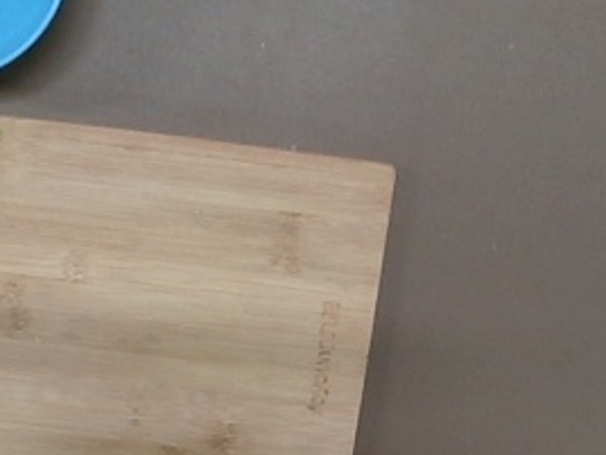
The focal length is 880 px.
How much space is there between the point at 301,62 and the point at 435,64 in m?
0.08

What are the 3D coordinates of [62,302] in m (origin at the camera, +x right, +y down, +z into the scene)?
(-0.142, 0.044, 0.503)

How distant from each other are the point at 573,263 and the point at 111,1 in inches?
12.43

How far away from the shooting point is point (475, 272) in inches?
21.37

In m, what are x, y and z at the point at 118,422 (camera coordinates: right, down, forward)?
(-0.111, 0.117, 0.514)

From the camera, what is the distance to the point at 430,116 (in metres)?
0.53

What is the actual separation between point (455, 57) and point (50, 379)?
0.998 ft

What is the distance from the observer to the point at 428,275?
540mm

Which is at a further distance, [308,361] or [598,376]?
[598,376]

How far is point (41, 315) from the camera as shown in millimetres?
502

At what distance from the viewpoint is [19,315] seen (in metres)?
0.50

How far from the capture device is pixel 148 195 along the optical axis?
50.2 centimetres

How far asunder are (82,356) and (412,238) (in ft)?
0.69

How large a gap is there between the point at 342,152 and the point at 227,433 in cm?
18.1

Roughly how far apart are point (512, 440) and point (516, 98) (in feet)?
0.69

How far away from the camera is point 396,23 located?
20.62 inches

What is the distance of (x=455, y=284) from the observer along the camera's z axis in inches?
21.33

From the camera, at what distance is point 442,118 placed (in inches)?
20.93

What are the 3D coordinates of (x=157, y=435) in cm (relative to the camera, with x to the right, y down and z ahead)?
(-8.8, 12.6, 51.8)
